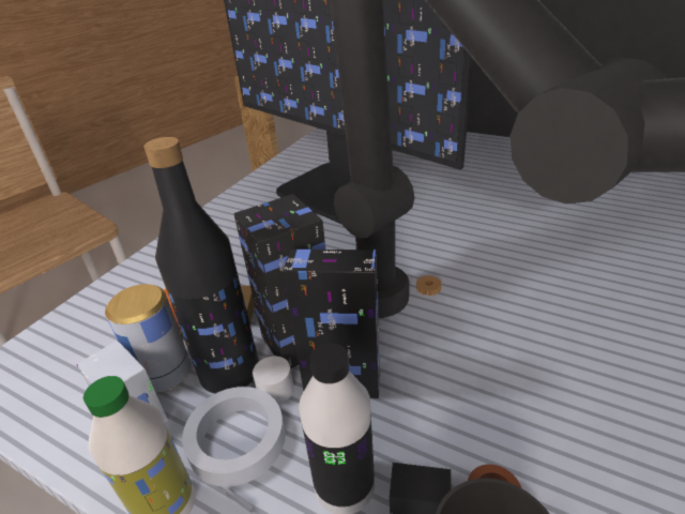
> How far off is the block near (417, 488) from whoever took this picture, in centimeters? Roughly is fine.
44
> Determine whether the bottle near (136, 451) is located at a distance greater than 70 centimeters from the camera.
No.
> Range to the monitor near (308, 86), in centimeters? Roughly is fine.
88
